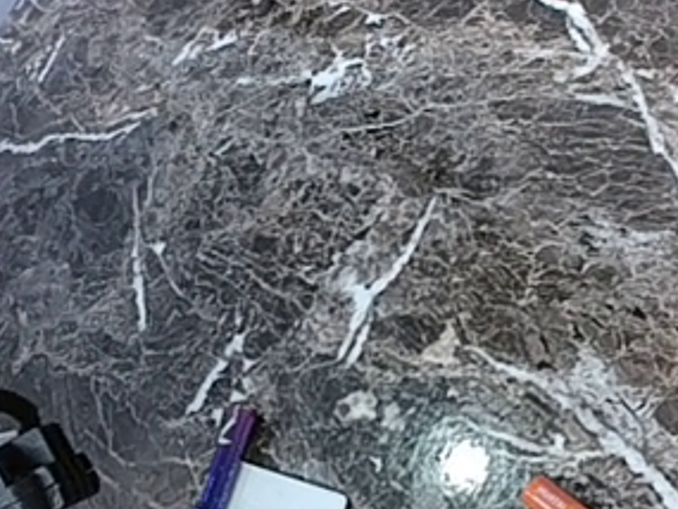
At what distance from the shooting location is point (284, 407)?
29.6cm

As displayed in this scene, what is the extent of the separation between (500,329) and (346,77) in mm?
151

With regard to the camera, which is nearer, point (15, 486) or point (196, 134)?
point (15, 486)

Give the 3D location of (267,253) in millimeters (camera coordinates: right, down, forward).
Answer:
(-29, -1, 336)

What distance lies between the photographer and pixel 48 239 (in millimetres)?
432

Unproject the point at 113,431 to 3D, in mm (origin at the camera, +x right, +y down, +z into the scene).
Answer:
(-99, 75, 339)

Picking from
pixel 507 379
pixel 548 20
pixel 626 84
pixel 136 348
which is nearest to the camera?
pixel 507 379

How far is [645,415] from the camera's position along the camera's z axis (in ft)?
0.74

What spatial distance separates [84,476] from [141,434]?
10.9 cm

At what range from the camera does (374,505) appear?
25.9 centimetres

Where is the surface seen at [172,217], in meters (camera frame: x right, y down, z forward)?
(-0.078, -0.018, 0.380)

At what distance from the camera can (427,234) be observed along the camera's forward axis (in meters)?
0.30

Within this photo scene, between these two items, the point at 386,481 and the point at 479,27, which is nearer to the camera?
the point at 386,481

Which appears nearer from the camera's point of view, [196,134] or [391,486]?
[391,486]

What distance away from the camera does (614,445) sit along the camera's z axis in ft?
0.74

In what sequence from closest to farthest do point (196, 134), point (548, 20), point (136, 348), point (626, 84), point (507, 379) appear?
point (507, 379)
point (626, 84)
point (548, 20)
point (136, 348)
point (196, 134)

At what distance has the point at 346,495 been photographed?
26.6 centimetres

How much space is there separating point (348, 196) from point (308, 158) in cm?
3.3

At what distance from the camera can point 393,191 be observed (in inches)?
12.45

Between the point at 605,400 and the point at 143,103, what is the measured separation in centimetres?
30.7

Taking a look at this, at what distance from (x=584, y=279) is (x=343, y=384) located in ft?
0.30

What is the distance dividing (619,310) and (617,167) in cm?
5.4

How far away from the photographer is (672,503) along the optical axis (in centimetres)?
21.0
